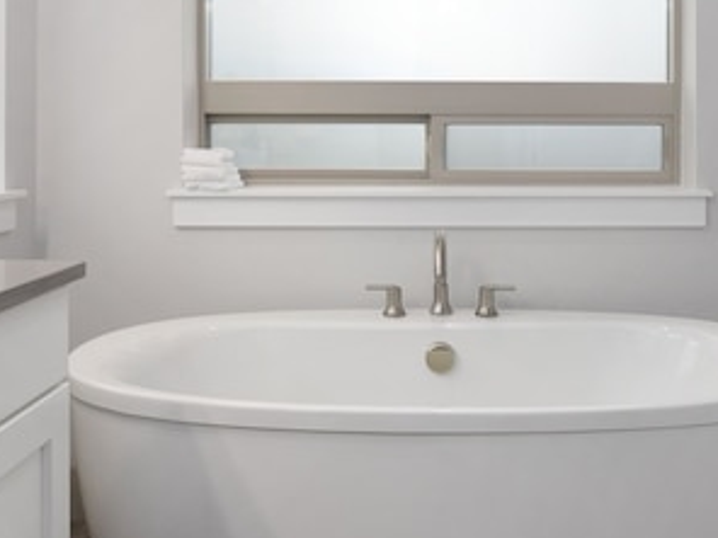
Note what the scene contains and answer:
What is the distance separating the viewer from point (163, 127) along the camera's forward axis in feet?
10.4

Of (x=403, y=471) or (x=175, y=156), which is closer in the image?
(x=403, y=471)

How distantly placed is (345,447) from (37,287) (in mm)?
647

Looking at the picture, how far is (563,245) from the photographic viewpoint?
310 cm

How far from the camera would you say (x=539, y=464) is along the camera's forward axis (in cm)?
195

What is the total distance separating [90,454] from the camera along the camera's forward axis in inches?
86.3

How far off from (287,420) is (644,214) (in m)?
1.49

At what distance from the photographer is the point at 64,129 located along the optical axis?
3.17 meters

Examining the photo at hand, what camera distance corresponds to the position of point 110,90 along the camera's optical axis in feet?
10.4

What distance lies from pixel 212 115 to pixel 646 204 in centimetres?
129

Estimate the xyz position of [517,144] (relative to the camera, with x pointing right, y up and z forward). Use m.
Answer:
(0.47, 0.37, 3.27)

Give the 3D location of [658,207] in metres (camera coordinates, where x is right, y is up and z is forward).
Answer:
(0.84, 0.17, 3.07)

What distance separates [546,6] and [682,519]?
1755mm

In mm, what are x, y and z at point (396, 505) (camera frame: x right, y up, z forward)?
(67, -414, 1963)

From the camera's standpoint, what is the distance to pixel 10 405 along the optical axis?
153 cm

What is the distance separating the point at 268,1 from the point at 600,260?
1.24 meters

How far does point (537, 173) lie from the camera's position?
3.26 metres

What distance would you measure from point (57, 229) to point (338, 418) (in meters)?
1.52

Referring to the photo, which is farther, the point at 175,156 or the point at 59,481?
the point at 175,156

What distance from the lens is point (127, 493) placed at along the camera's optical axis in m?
2.12
